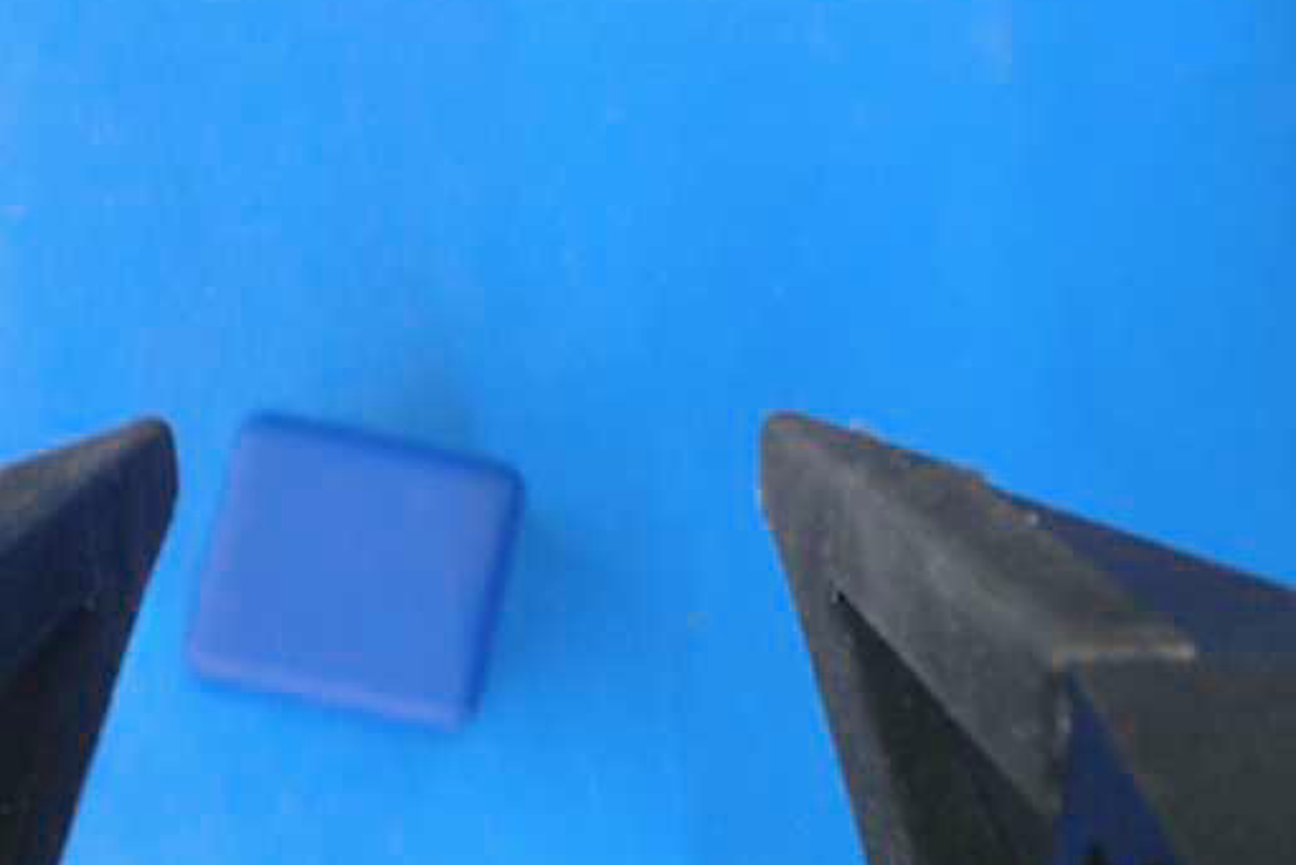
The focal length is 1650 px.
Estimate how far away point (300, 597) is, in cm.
21.3
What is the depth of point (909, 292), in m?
0.272
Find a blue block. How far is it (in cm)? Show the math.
Position in the image: (363, 546)
Endpoints: (215, 539), (497, 601)
Apparent span = √((497 - 215)² + (601 - 539)²) = 289 px
Actual span ≈ 3.8 cm
Depth = focal length × actual span / apparent span = 1650 × 3.8 / 289 = 21.7 cm
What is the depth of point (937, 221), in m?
0.274
